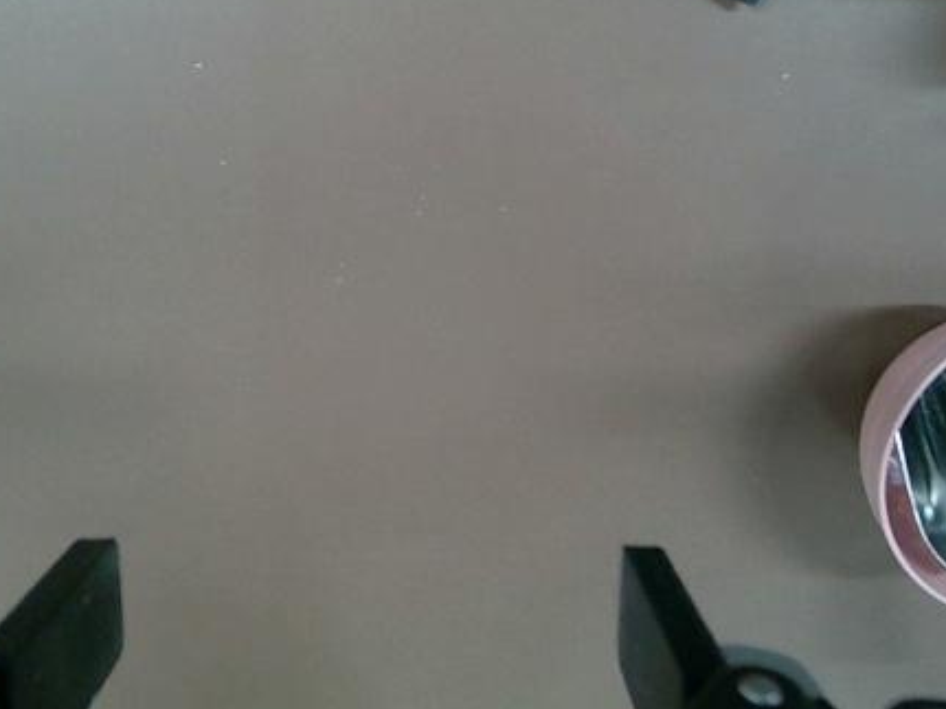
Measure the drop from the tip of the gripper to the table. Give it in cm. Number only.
39.6
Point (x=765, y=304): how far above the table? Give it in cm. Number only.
0.0
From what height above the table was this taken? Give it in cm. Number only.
54.5
